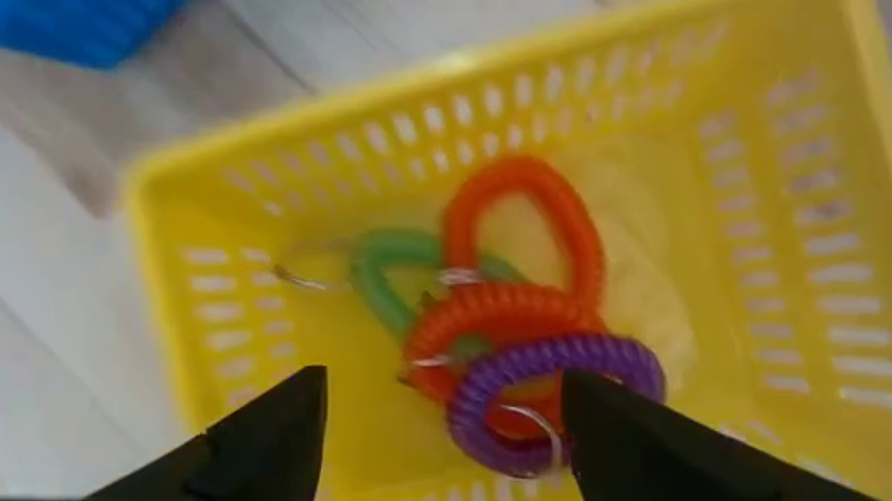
> The yellow bin at 708,103 is where the blue bin at 81,24 has to end up. Which way does it move, left or right?
Right.
> Quick one: is the gripper right or left of the purple coil at 602,353 in the frame?
Left.
> In image coordinates, must the purple coil at 602,353 move up or down to reach the yellow bin at 708,103?
Up.
> Which way does the blue bin at 81,24 have to go in the picture to reach the yellow bin at 708,103? Up or down?
Down.
